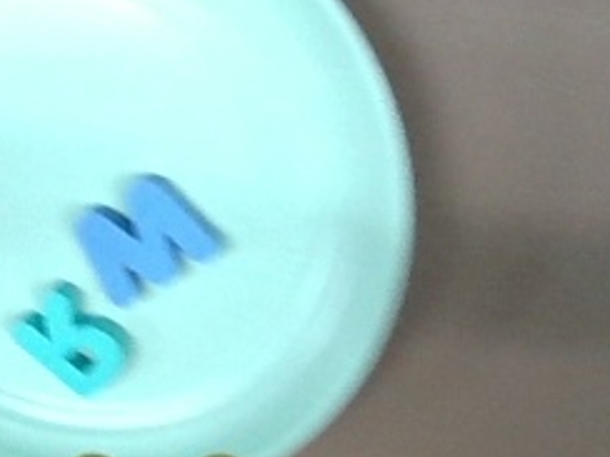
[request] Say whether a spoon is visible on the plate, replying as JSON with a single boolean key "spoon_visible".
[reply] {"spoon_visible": false}
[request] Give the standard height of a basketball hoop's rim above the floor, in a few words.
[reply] 10 feet (about 3.05 m)
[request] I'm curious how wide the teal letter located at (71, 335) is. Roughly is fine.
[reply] Roughly 3 cm
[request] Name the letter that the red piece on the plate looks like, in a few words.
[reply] No red piece; it's blue, like an M.
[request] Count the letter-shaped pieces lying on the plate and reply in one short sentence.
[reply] There are two letter-shaped pieces on the plate.
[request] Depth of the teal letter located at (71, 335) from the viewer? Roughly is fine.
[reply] Roughly 30 cm
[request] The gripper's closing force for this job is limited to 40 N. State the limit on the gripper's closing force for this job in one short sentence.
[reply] The gripper's closing force is limited to 40 N.
